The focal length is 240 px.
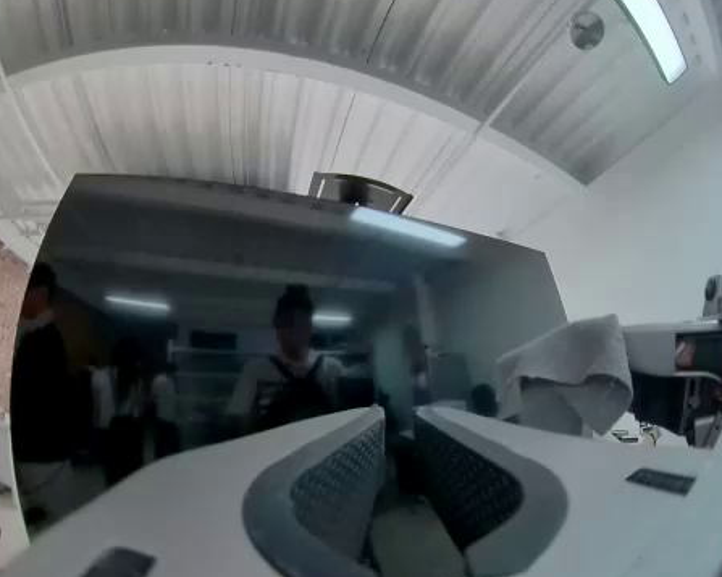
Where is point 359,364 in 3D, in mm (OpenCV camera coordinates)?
(-4, 118, 372)

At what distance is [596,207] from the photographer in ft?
5.46

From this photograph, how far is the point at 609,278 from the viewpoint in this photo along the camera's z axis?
154.0 cm

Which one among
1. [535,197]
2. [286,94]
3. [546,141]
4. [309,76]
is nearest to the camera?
[309,76]

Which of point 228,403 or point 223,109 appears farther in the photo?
point 223,109

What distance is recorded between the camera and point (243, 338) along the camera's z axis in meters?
0.33

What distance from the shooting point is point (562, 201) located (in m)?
2.04

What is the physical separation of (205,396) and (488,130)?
198.9cm

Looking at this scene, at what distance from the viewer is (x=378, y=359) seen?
15.22 inches

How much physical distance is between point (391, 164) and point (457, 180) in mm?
641

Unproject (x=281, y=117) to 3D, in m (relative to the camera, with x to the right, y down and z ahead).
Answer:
(-0.569, -1.152, 1.444)

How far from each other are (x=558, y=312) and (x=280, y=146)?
1980mm

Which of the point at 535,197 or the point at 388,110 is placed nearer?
the point at 388,110

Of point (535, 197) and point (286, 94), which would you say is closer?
point (286, 94)

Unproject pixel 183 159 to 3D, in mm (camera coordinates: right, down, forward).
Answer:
(-1436, -999, 1617)

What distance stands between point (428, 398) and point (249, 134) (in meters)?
1.96

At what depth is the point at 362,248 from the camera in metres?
0.46

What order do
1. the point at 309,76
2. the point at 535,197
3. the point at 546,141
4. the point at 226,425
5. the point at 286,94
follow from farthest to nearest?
the point at 535,197, the point at 546,141, the point at 286,94, the point at 309,76, the point at 226,425

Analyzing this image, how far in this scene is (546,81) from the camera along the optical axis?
1079mm

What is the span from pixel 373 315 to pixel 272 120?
171.1 cm

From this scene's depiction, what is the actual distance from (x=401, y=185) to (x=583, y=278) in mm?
2012

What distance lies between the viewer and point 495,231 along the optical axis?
2717 millimetres

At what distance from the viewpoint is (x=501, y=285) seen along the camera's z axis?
22.28 inches
